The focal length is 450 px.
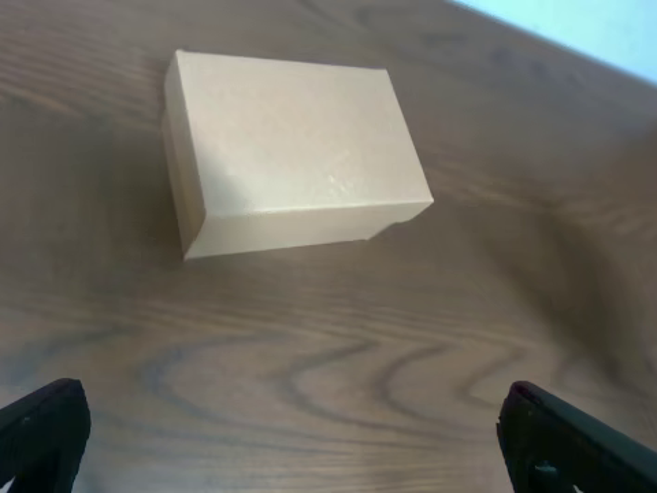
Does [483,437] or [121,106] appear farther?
[483,437]

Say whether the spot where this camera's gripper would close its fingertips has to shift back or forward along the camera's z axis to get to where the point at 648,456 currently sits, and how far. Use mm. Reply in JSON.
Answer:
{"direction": "back", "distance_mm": 27}

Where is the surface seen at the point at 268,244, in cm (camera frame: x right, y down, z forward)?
(-5.4, -0.2, 39.6)

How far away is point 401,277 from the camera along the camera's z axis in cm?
46.8

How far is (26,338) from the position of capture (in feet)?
0.976

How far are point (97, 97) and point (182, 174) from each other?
0.454 feet

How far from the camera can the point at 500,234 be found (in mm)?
559

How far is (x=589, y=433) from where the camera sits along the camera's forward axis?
74 mm

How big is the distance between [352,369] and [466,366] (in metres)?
0.133

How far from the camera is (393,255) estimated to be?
1.554ft

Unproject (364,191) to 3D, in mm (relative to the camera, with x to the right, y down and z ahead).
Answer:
(27, -43, 349)

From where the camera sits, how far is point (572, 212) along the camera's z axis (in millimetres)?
641

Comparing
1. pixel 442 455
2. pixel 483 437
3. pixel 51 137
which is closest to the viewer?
pixel 51 137

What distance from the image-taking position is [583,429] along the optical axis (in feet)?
0.246

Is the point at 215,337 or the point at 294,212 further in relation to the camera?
the point at 215,337

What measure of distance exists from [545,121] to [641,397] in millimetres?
394

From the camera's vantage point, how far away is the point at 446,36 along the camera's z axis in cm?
65.6

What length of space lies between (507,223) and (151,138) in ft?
1.399

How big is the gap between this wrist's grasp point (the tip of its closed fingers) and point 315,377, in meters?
0.305

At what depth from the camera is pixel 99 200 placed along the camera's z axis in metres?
0.353

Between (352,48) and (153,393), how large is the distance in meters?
0.454

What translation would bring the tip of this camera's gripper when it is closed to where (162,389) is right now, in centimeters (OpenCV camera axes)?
(-11.8, 7.5, 23.3)

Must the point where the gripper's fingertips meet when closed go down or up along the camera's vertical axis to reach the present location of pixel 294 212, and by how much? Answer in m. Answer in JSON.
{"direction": "up", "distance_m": 0.058}

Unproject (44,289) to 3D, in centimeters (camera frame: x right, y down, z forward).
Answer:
(-21.2, 3.2, 31.3)

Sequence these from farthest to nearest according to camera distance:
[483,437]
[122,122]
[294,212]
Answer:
[483,437], [122,122], [294,212]

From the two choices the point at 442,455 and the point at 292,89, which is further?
the point at 442,455

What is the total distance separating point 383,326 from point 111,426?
25.3cm
